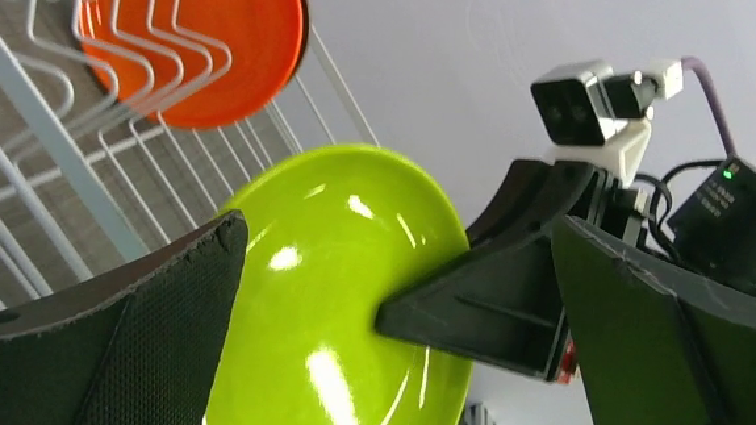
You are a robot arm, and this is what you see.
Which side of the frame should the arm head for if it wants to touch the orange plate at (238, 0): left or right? Left.
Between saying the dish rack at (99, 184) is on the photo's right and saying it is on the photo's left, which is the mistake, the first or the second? The first.
